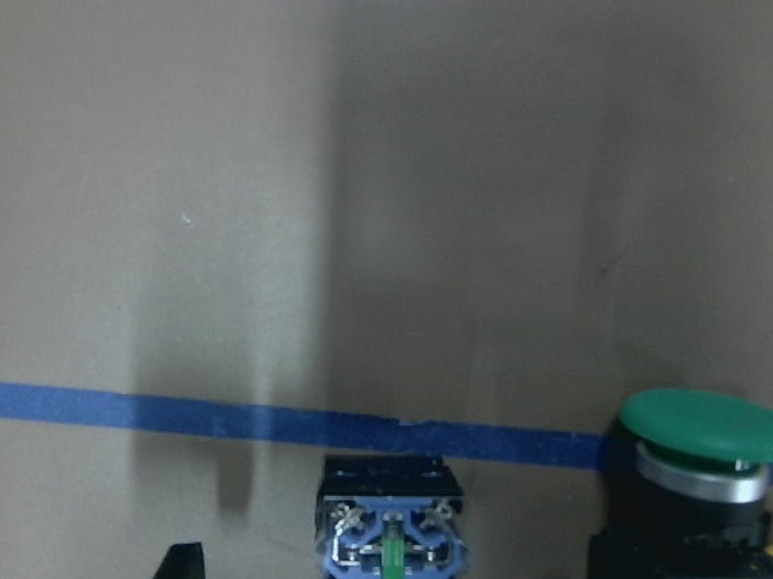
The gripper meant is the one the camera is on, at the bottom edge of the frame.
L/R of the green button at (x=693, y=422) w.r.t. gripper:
Right.
